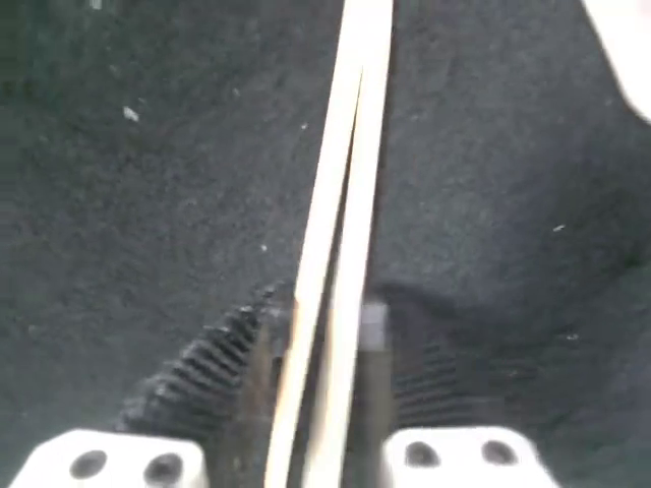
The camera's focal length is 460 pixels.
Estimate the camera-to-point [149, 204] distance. 4.4 inches.
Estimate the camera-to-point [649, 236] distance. 4.5 inches.
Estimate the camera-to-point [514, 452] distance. 2.9 inches.
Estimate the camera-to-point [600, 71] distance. 4.0 inches.
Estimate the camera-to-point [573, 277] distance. 4.6 inches.
